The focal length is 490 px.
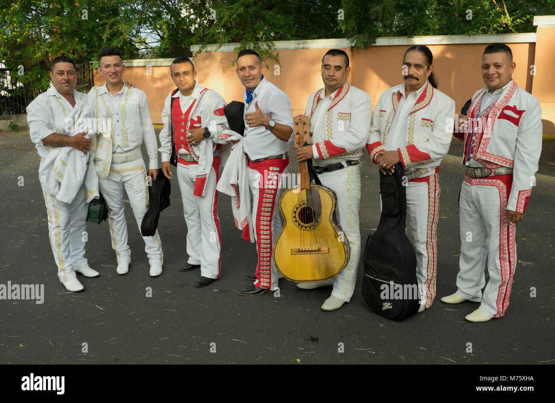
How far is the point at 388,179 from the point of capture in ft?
13.1

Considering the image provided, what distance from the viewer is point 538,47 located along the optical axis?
1465cm

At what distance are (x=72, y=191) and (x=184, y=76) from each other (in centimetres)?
153

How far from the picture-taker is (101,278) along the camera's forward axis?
5.00m

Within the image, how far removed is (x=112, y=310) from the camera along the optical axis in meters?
4.29

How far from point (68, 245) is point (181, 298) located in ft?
4.39

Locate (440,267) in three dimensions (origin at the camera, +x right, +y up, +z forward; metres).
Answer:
(1.72, -0.69, 5.18)

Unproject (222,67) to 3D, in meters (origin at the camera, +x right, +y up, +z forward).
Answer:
(-2.04, 4.94, 18.16)

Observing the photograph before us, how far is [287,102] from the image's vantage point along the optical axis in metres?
4.27

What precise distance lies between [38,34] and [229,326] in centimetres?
1859

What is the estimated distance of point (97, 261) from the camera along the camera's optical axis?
5.46 meters

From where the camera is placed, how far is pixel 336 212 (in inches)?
167

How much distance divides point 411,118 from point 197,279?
2594 mm

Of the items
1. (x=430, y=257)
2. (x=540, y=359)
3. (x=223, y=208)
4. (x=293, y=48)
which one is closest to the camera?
(x=540, y=359)

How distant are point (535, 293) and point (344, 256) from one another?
6.12ft

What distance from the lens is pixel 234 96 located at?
18.3m

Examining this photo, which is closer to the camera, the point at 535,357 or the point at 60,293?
the point at 535,357

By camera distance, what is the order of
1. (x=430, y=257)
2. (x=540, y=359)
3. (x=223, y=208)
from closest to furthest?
(x=540, y=359)
(x=430, y=257)
(x=223, y=208)

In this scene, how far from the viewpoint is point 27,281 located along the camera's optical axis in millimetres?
4895

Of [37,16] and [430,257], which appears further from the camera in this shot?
[37,16]

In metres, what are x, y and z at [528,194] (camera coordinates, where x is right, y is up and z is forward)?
(1.93, 0.06, 3.78)

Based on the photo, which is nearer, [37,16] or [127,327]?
[127,327]

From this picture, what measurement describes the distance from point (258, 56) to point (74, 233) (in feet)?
8.57
